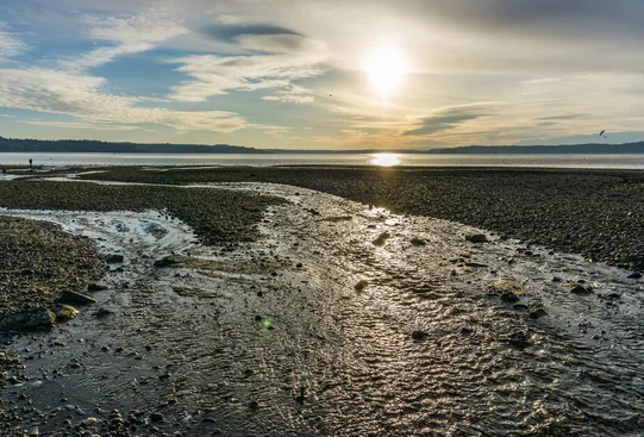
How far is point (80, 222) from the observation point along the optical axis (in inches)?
1136

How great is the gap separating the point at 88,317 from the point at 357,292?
8.73 metres

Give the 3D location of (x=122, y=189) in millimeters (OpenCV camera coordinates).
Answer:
(-23729, -3376, 49398)

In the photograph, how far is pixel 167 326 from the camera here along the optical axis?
473 inches

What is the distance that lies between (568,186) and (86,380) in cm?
5166

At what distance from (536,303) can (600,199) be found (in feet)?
91.4

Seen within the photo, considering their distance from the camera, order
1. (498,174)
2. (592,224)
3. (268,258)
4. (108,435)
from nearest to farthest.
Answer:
(108,435)
(268,258)
(592,224)
(498,174)

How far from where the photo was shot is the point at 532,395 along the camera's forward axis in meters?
8.36

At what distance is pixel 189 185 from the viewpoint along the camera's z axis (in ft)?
190

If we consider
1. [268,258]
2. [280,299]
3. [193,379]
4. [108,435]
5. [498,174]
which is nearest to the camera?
[108,435]

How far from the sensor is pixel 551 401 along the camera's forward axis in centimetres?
815

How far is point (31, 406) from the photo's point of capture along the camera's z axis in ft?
26.6

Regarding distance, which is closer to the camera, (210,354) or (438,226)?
(210,354)

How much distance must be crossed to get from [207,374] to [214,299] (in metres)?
5.14

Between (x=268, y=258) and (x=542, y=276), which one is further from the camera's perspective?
(x=268, y=258)

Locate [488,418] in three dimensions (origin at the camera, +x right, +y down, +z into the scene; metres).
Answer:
(3.20, 3.84, 7.71)

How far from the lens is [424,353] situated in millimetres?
10367

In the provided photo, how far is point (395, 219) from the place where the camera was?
30189 millimetres

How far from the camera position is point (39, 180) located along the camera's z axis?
6164cm

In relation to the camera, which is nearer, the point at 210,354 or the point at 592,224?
the point at 210,354

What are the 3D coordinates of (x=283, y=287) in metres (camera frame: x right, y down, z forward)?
(-1.44, 2.63, 15.58)

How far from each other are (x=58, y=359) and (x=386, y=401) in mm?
7912

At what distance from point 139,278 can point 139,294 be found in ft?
7.04
